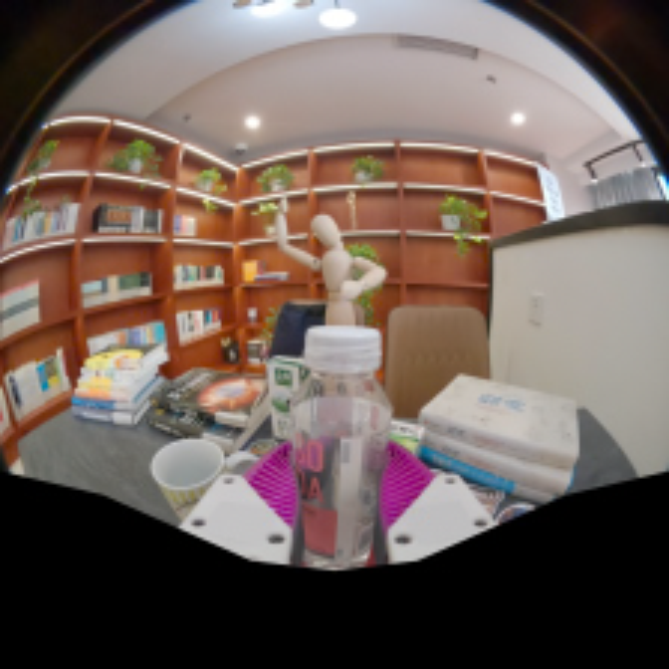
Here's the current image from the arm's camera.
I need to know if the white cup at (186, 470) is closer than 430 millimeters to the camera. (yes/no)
Yes.

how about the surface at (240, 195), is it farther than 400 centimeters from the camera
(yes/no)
No.

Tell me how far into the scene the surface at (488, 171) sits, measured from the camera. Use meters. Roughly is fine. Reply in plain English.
The depth of the surface at (488, 171) is 1.78 meters.

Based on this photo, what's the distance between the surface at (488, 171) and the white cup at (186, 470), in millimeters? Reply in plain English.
The actual distance between the surface at (488, 171) and the white cup at (186, 470) is close to 2798 millimeters.

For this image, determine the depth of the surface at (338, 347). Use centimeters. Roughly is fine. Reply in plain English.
The surface at (338, 347) has a depth from the camera of 10 centimeters.

